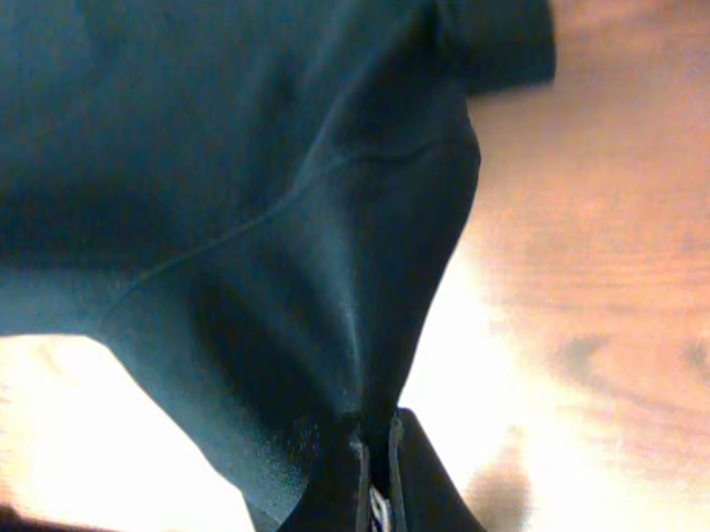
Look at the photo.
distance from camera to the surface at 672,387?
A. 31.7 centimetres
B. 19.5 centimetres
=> A
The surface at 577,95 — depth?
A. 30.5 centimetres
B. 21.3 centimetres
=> A
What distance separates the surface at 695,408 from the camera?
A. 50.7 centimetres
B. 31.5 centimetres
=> B
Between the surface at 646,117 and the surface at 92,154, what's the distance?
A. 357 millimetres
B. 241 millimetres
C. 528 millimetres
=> A
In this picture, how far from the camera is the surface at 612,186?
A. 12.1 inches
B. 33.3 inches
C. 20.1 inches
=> A
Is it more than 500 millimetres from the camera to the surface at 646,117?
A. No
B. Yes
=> A
